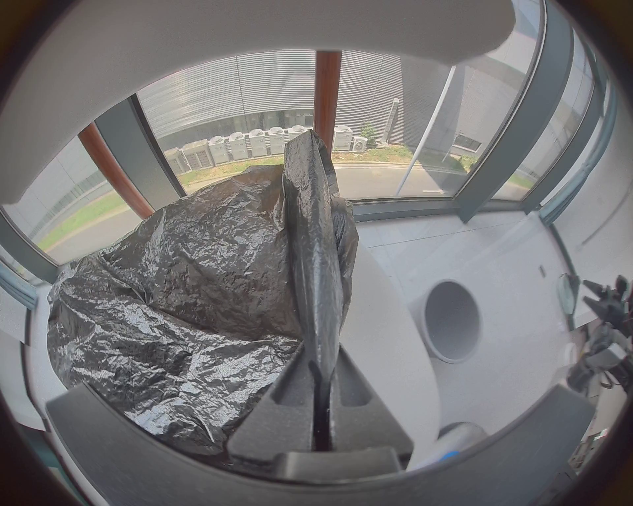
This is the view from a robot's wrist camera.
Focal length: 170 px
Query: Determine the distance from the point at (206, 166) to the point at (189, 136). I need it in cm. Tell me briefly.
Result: Around 11.3 cm.
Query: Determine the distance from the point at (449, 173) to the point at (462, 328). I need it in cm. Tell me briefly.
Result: Around 71.8 cm.
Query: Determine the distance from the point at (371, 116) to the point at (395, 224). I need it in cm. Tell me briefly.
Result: Around 50.2 cm.
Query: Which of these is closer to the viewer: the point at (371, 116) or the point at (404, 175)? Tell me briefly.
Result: That's the point at (371, 116).
